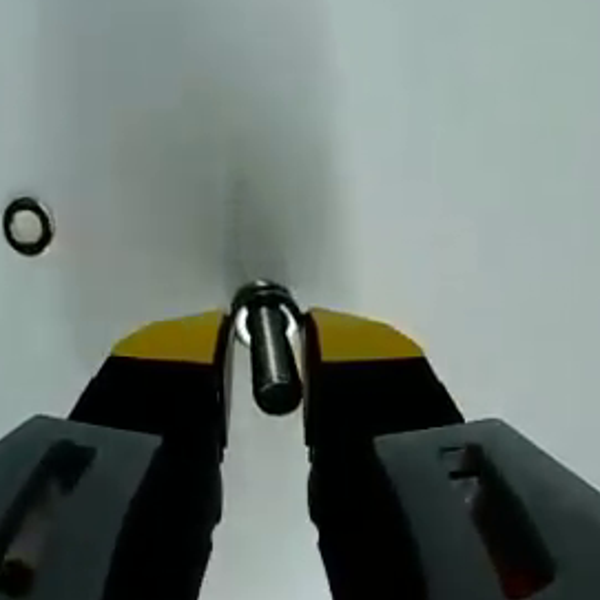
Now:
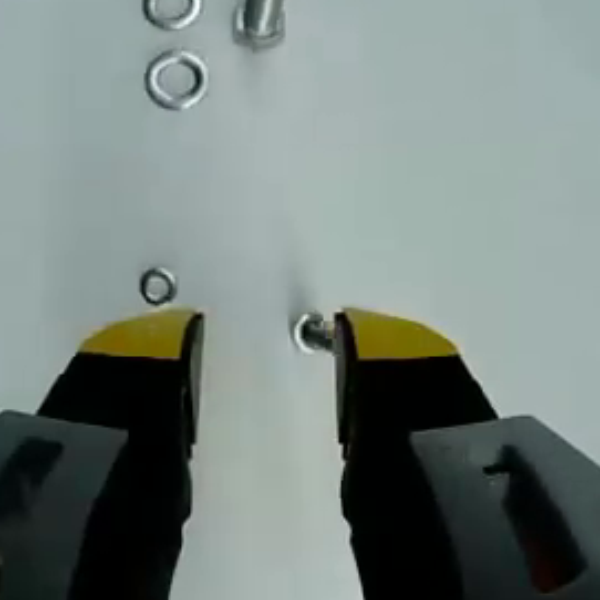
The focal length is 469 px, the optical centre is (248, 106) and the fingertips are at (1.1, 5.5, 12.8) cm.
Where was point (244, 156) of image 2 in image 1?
[166, 8]
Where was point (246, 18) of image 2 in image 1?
out of view
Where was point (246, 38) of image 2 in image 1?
out of view
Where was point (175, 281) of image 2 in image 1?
[51, 217]
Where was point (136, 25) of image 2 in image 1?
out of view
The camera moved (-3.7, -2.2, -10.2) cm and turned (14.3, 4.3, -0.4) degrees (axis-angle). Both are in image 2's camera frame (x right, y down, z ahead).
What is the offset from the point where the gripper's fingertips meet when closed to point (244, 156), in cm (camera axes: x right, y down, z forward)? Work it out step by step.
In image 1: (166, 8)
Lens distortion: small
With the camera's turn undone = (166, 8) rotated by (-14.3, -4.3, 0.4) degrees = (131, 125)
Shift in x = 131 − 244 = -113 px
Pixels from centre = 131 − 248 = -117 px
Depth = (focal length × move right − pixels from centre × move ahead) ÷ shift = (469 × (-3.7) − (-117) × (-10.2)) ÷ (-113) = (-1735.3 − 1193.4) ÷ (-113) = -2928.7 ÷ (-113) = 25.9 cm
Right of the camera = (x − centre x) × depth ÷ focal length = (244 − 248) × 25.9 ÷ 469 = -0.2 cm
Down from the camera = (y − centre y) × depth ÷ focal length = (156 − 106) × 25.9 ÷ 469 = 2.8 cm
From the fingertips = (right, down, depth) − fingertips = (-0.2, 2.8, 25.9) − (1.1, 5.5, 12.8) = (-1.3, -2.7, 13.1) cm
Between the fingers? no
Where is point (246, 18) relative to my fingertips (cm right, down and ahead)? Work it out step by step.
In image 1: out of view, so can't triangulate
Depth by eye ≈ 26.2 cm
Right of the camera = (x − centre x) × depth ÷ focal length = (246 − 248) × 26.2 ÷ 469 = -0.1 cm
Down from the camera = (y − centre y) × depth ÷ focal length = (18 − 106) × 26.2 ÷ 469 = -4.9 cm
From the fingertips = (right, down, depth) − fingertips = (-0.1, -4.9, 26.2) − (1.1, 5.5, 12.8) = (-1.2, -10.4, 13.4) cm
Between the fingers? no
